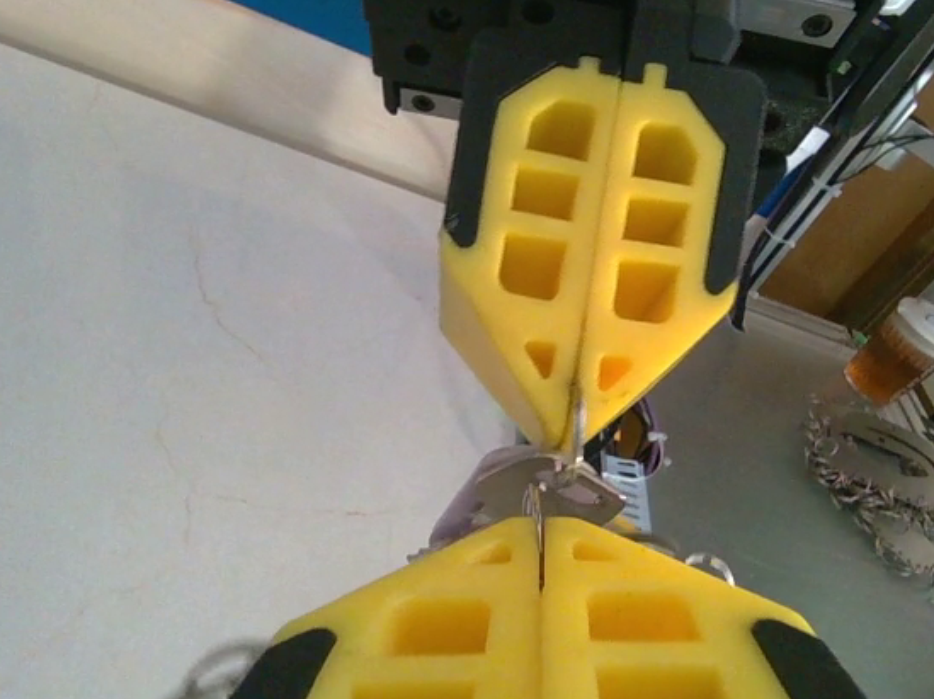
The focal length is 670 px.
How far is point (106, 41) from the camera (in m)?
0.727
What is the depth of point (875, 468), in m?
0.718
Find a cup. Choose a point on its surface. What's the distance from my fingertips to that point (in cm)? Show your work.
Where the fingertips would meet: at (544, 554), depth ≈ 9.4 cm
Cup: at (916, 340), depth ≈ 79.8 cm
Forward = object depth − fingertip depth = 79.8 − 9.4 = 70.4 cm
Right of the fingertips ≈ 45.8 cm
Down from the fingertips ≈ 0.8 cm
Total distance = √(forward² + right² + down²) = √(70.4² + 45.8² + 0.8²) = 84.0 cm
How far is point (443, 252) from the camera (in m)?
0.107
